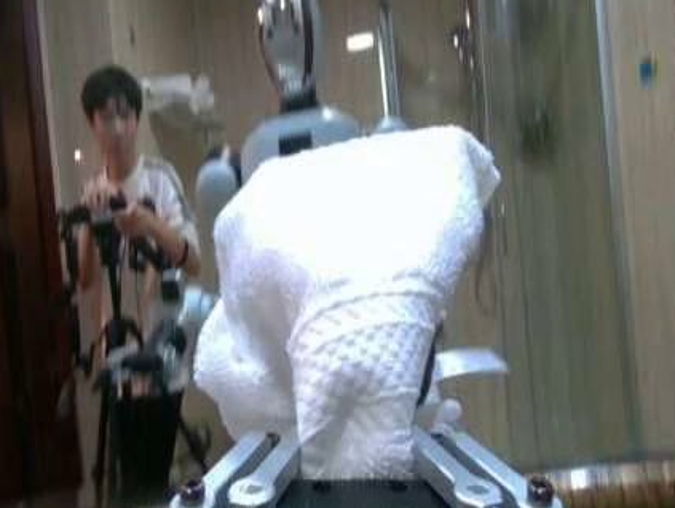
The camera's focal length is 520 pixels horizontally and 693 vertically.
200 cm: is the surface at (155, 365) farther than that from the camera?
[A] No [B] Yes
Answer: [A]
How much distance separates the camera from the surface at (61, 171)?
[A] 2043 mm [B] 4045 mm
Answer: [A]
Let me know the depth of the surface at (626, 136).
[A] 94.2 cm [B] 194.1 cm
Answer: [B]
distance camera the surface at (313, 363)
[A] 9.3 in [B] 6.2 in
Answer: [B]
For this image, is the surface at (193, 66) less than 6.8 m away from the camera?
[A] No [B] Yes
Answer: [B]
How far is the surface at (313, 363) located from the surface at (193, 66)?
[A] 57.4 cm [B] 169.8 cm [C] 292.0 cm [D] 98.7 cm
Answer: [C]
